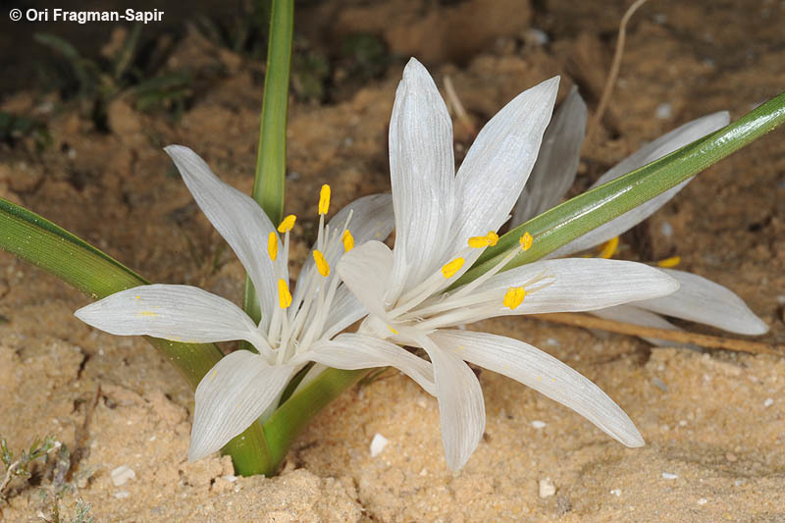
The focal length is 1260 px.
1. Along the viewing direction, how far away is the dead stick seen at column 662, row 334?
6.8 inches.
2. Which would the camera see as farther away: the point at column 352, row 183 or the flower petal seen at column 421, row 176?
The point at column 352, row 183.
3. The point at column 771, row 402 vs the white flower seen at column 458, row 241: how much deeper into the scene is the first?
0.9 inches.
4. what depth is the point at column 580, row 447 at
6.4 inches.
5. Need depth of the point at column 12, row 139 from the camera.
8.3 inches.
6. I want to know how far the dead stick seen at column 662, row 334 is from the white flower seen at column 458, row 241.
1.6 inches.
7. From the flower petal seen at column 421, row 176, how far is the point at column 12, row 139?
3.8 inches.
